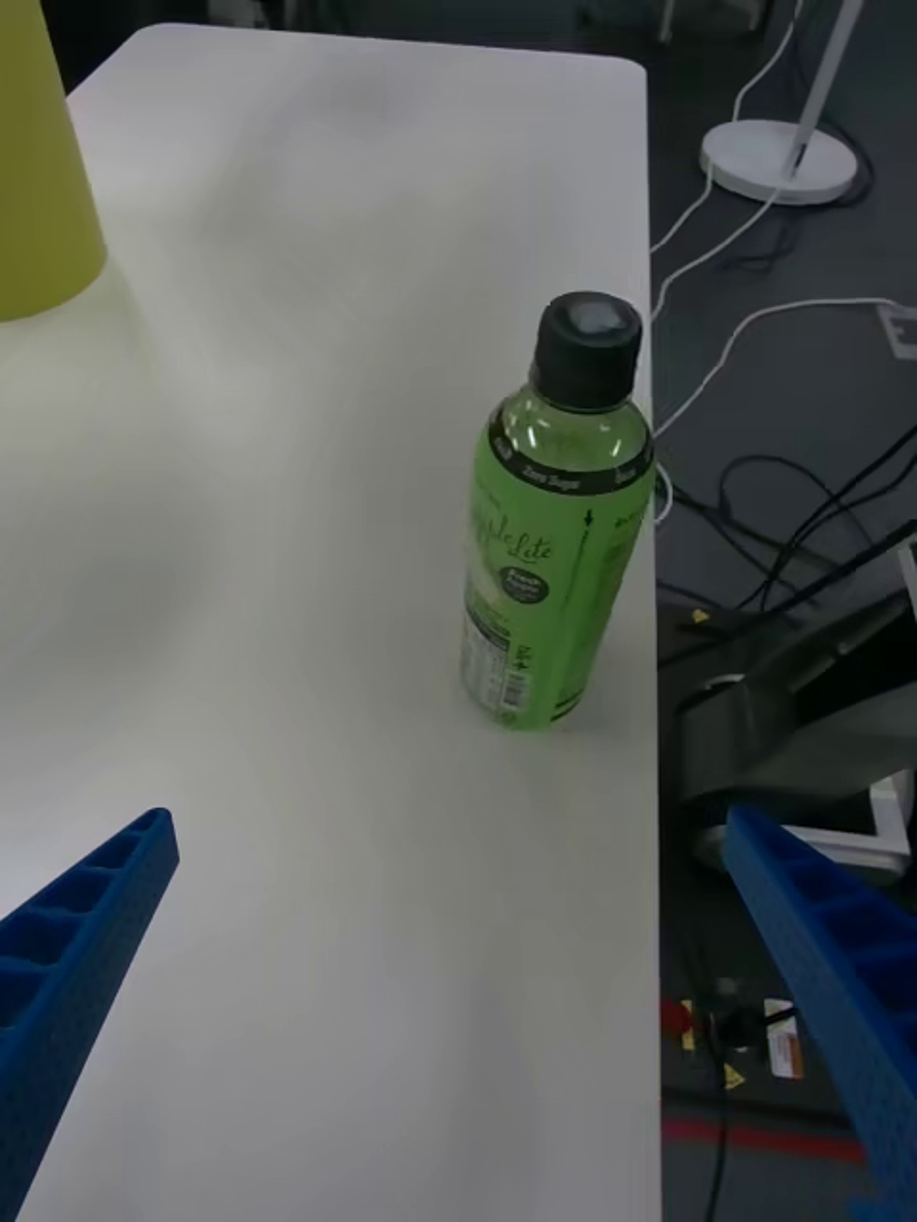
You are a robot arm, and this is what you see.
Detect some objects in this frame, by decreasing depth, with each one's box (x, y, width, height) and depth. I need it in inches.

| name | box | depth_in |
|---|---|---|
| white lamp stand | [701, 0, 163, 206] | 87.1 |
| black cable | [718, 0, 159, 275] | 83.4 |
| black cable | [718, 453, 155, 91] | 61.1 |
| black cable | [672, 487, 165, 84] | 58.6 |
| white cable | [655, 462, 19, 65] | 56.9 |
| black cable | [736, 426, 181, 185] | 55.1 |
| black cable | [655, 579, 71, 32] | 52.5 |
| black cable | [703, 1056, 27, 166] | 28.2 |
| green plastic bottle | [460, 292, 193, 435] | 9.3 |

